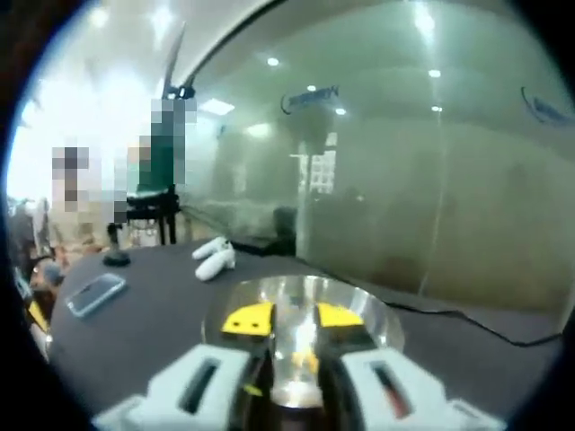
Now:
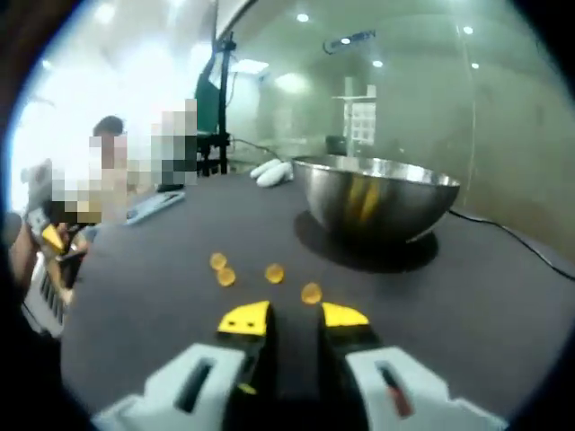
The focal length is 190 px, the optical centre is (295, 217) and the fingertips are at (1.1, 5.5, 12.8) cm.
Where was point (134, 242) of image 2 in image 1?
[88, 336]
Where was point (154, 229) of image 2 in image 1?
[103, 321]
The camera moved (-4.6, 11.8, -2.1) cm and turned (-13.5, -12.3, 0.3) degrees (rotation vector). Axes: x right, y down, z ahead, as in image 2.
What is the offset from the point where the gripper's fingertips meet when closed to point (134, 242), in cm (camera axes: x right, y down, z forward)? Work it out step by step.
In image 1: (88, 336)
Lens distortion: too large to triangulate
Estimated depth ≈ 19.3 cm
Right of the camera ≈ -22.8 cm
Down from the camera ≈ 3.6 cm
Offset = (right, down, depth) − fingertips = (-22.8, 3.6, 19.3) − (1.1, 5.5, 12.8) = (-23.9, -1.9, 6.5) cm
If I closed now, would that point be between the fingertips? no
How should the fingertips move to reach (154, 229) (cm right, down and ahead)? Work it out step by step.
In image 1: (103, 321)
Lens distortion: too large to triangulate
Estimated depth ≈ 23.4 cm
Right of the camera ≈ -22.1 cm
Down from the camera ≈ 1.8 cm
Offset = (right, down, depth) − fingertips = (-22.1, 1.8, 23.4) − (1.1, 5.5, 12.8) = (-23.2, -3.7, 10.6) cm
If I closed now, would that point be between the fingertips? no
